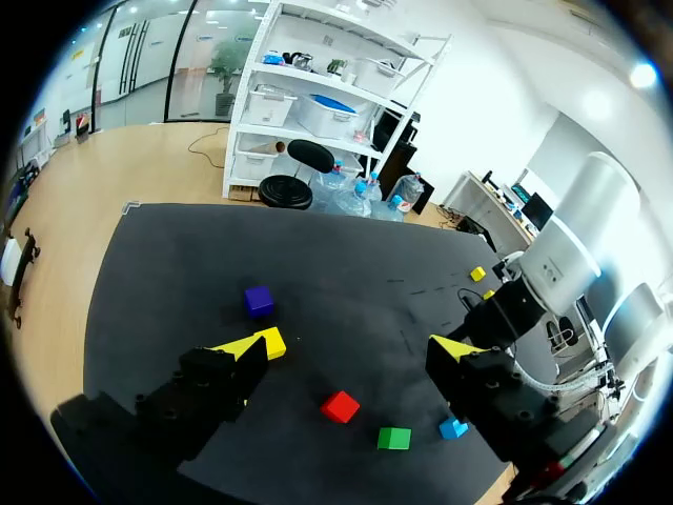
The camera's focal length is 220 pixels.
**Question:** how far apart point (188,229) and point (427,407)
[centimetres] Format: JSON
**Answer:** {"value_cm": 48.1}

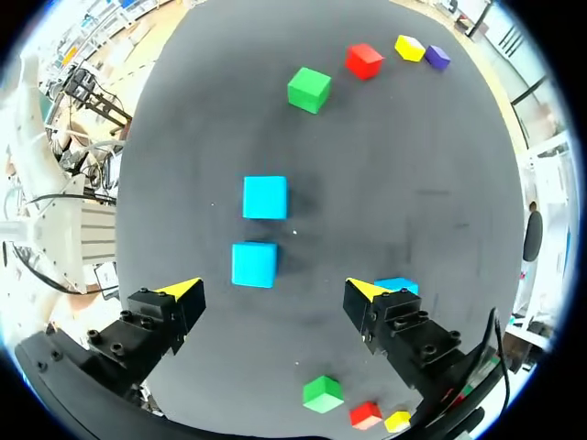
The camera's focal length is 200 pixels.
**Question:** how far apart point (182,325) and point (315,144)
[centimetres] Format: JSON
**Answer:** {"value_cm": 16.8}

